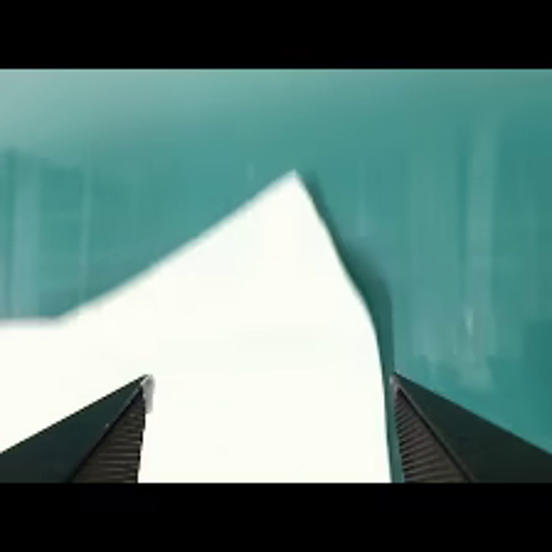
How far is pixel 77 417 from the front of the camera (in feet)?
0.436

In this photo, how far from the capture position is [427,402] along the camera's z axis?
14.8 cm

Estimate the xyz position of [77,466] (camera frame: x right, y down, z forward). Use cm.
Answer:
(-3.3, 3.3, 11.5)

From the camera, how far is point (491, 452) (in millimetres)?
118

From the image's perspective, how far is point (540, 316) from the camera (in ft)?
0.930

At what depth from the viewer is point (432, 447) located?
5.55 inches

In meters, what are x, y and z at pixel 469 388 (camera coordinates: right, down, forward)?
(0.120, 0.043, 0.295)

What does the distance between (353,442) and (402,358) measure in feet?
0.180

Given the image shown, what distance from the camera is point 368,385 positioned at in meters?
0.317

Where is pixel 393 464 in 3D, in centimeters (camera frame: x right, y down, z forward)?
(8.4, 8.6, 30.8)

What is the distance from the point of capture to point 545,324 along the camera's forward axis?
0.927 ft

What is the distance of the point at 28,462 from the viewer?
11.0 cm

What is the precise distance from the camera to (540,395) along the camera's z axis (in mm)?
282
